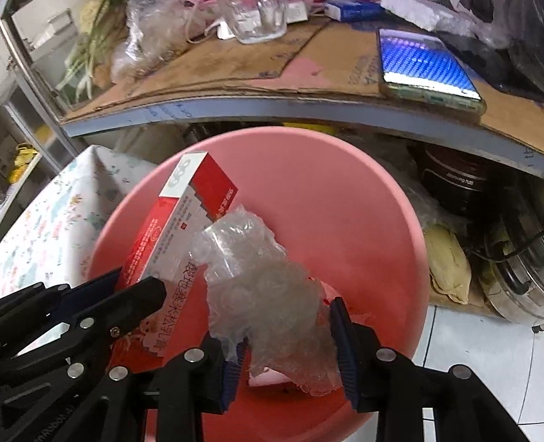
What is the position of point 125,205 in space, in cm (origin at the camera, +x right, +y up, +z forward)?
(-12.0, 1.5, 19.0)

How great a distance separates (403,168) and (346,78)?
354 mm

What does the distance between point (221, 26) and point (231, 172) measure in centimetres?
25.2

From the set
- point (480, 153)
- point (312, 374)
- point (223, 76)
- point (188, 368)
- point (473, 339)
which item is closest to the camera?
point (188, 368)

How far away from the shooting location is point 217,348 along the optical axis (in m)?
0.08

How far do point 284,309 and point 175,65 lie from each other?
0.34 m

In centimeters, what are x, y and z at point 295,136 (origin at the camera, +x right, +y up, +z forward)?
(1.6, 6.1, 18.2)

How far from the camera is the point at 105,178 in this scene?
11.60 inches

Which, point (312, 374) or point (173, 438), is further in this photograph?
point (312, 374)

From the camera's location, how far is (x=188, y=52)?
1.020 ft

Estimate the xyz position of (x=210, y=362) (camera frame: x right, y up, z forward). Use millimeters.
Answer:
(-21, -47, 76)

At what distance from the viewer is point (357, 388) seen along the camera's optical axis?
0.06 metres

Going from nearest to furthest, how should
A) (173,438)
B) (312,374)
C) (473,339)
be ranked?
(173,438) → (312,374) → (473,339)

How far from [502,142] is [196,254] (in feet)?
0.72

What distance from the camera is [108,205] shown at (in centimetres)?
27.6

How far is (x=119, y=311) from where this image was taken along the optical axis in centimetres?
9.6

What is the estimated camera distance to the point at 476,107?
118 millimetres

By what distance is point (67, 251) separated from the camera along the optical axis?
193 mm

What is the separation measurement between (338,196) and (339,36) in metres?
0.20

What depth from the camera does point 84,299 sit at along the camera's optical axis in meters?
0.11

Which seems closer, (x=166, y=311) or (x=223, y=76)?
(x=166, y=311)

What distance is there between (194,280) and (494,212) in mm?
462

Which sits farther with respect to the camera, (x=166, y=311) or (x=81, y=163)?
(x=81, y=163)
